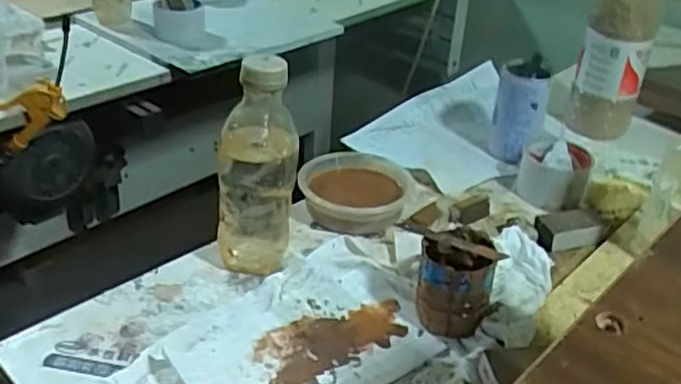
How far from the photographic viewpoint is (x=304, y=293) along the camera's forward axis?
64.8 centimetres

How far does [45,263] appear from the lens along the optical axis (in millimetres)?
1950

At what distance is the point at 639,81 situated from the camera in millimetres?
925

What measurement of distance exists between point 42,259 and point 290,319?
1546mm

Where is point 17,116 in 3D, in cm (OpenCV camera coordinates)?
(-41.5, -9.7, 87.3)

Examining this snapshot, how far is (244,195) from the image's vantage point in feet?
2.01

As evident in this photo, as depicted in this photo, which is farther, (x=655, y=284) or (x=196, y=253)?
(x=196, y=253)

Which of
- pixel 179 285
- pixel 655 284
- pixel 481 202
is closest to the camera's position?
pixel 655 284

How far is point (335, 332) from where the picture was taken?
1.983ft

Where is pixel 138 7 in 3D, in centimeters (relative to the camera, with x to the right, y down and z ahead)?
(-35.3, -32.2, 118.6)

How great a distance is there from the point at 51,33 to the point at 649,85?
904mm

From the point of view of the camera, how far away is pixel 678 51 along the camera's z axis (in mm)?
1317

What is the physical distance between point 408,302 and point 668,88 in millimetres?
615

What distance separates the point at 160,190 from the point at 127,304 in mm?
1069

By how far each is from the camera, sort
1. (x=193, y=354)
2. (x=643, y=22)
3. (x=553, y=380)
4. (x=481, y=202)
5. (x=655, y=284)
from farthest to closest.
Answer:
(x=643, y=22)
(x=481, y=202)
(x=193, y=354)
(x=655, y=284)
(x=553, y=380)

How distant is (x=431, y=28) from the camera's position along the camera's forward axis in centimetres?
168.8

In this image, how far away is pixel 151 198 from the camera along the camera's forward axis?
1661mm

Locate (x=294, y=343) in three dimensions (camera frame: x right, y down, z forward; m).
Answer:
(-0.039, 0.130, 0.582)

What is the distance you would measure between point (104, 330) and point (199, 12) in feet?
2.12

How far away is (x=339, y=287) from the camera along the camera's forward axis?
64.8 cm

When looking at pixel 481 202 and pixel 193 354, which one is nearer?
pixel 193 354

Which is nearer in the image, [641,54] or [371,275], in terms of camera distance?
[371,275]

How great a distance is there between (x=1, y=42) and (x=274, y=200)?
0.55 m
